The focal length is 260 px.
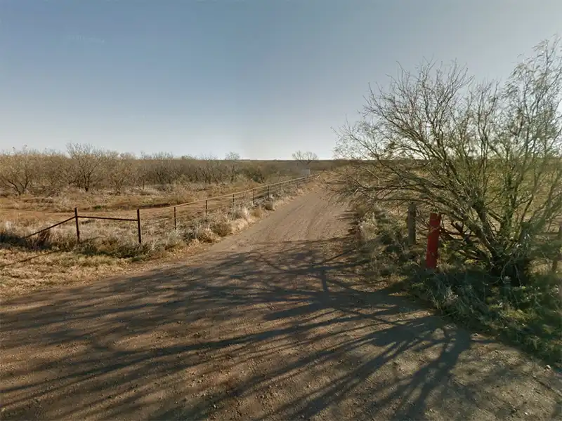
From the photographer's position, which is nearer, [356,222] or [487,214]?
[487,214]

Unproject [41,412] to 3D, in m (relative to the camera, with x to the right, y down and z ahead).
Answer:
(-2.23, 1.89, 2.44)

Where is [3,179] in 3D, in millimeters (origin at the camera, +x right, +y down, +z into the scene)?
(-24905, -2809, 23547)

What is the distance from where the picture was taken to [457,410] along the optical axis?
8.20 ft

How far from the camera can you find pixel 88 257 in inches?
273

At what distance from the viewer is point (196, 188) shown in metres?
31.8

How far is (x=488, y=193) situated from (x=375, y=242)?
3.23 m

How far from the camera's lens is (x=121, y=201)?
20516 millimetres

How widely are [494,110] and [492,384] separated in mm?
5188

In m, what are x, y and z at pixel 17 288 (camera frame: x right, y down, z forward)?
(-5.23, 1.56, 5.21)

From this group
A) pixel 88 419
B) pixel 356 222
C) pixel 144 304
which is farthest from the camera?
pixel 356 222

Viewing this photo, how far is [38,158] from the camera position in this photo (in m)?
26.2

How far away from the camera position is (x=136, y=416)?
2.39 metres

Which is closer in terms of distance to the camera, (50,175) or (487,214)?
(487,214)

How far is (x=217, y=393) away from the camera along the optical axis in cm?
267

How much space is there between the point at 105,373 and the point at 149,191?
2668 cm

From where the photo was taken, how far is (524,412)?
8.17ft

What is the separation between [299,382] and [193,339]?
158cm

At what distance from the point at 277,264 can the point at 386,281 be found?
2598mm

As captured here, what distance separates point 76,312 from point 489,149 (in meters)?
8.36

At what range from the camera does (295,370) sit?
3006 mm

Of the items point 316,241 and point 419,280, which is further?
point 316,241

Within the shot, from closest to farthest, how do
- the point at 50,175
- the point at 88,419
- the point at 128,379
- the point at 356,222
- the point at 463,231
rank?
the point at 88,419 < the point at 128,379 < the point at 463,231 < the point at 356,222 < the point at 50,175
